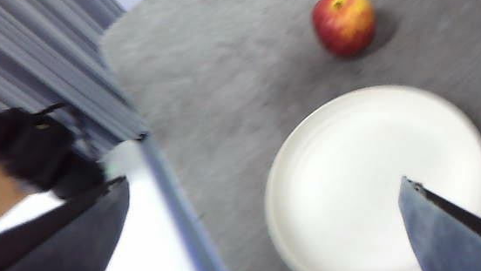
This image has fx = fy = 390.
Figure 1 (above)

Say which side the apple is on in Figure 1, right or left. Right
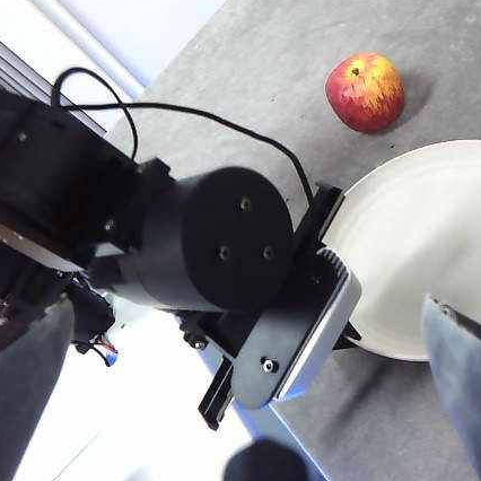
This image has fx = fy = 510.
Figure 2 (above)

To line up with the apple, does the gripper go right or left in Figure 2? Right
